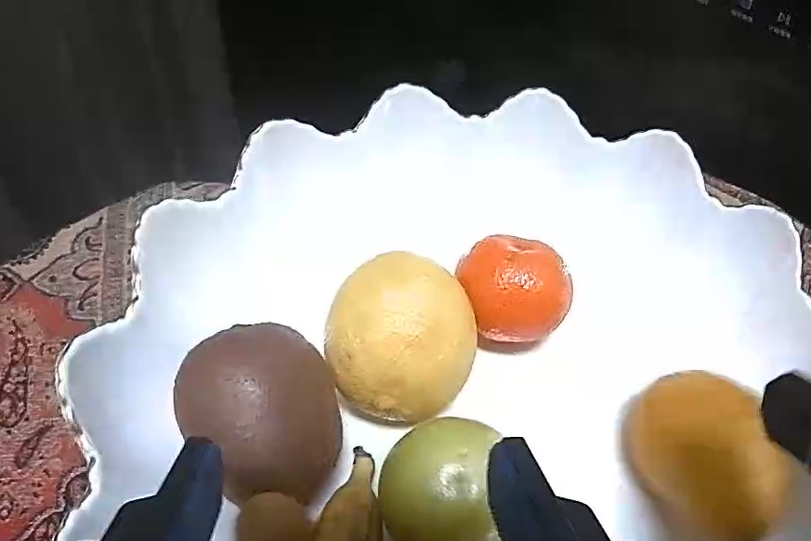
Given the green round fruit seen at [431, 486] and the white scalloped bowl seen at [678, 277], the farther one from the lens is the white scalloped bowl.
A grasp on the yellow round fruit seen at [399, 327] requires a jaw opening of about 2.0 in.
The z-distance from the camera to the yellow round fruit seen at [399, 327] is 7.2 in.
